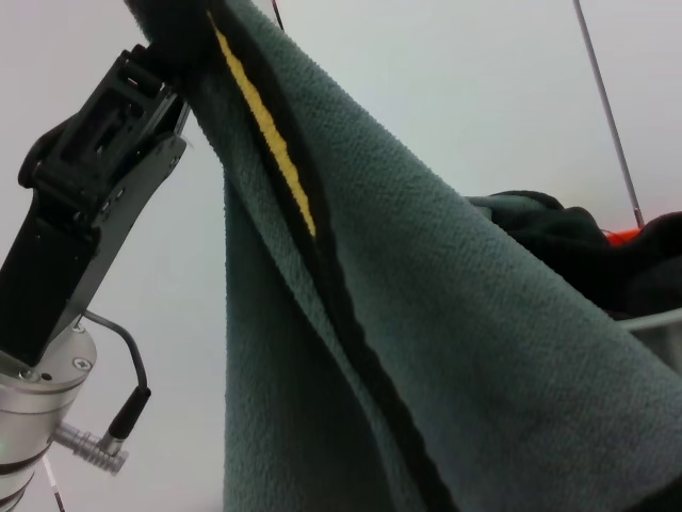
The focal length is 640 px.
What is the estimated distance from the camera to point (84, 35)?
2.276 feet

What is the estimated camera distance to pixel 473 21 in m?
0.612

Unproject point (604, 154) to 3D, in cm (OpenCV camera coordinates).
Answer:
(23.5, -9.5, 59.7)

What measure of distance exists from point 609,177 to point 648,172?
3.3 cm

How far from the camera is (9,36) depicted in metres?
0.667

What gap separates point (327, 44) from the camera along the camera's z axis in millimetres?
685

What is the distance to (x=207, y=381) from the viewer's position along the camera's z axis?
728mm

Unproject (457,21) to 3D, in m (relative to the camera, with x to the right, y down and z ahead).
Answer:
(0.104, -0.225, 0.619)

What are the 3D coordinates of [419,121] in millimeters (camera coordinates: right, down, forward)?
(72, -138, 656)

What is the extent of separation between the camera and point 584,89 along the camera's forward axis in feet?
1.940

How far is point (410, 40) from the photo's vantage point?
64.4 cm

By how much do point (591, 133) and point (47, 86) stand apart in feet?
1.796

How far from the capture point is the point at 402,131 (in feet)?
2.182

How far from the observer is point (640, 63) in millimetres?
585

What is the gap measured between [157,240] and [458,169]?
335 millimetres

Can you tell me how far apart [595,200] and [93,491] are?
591 millimetres

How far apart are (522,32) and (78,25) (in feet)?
1.503

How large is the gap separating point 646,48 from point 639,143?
83mm
